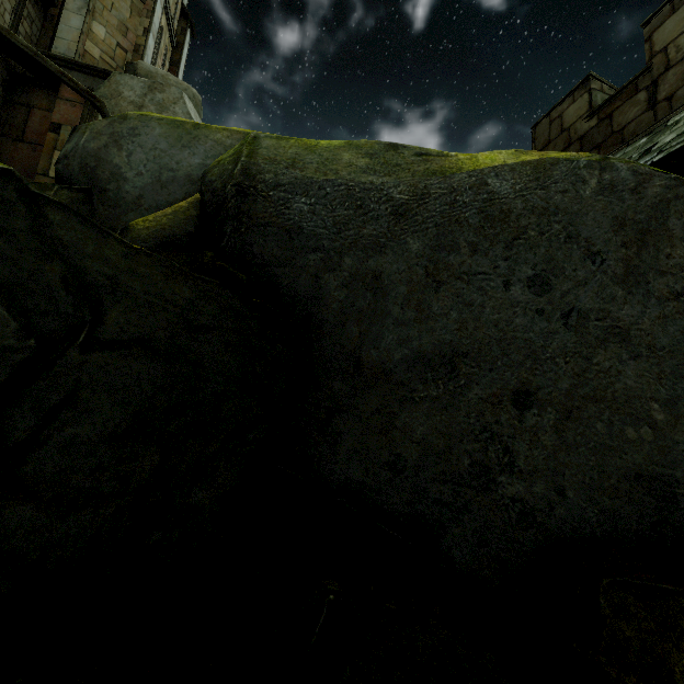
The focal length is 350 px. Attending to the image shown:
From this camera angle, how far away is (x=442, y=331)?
123 inches

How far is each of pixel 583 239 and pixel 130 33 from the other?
18.0 m

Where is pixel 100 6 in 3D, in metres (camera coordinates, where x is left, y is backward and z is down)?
(8.48, -12.42, -11.79)

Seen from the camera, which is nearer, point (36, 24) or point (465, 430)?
point (465, 430)

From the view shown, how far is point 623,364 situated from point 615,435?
1.93 ft

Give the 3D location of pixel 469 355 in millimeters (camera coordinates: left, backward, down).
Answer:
(-1124, -3075, 119)

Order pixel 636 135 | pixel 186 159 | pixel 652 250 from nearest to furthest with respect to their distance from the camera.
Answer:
pixel 652 250 < pixel 186 159 < pixel 636 135

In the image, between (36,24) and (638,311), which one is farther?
(36,24)

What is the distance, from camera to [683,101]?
4661 mm

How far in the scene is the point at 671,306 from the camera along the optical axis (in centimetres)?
291

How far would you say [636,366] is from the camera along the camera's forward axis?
287 centimetres

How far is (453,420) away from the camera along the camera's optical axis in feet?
9.92

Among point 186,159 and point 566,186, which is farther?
point 186,159

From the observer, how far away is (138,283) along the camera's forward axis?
1.83 metres

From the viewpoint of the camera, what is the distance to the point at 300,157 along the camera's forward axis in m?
3.41

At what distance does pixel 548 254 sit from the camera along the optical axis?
3.05 meters

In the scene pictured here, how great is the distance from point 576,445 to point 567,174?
237cm

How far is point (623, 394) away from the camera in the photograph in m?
2.84

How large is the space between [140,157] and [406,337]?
4313mm

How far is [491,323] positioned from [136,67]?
51.8 ft

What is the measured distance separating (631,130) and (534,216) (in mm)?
4046

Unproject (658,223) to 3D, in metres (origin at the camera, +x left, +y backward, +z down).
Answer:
(-2.73, -3.01, -1.03)

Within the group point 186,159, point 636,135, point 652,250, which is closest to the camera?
point 652,250
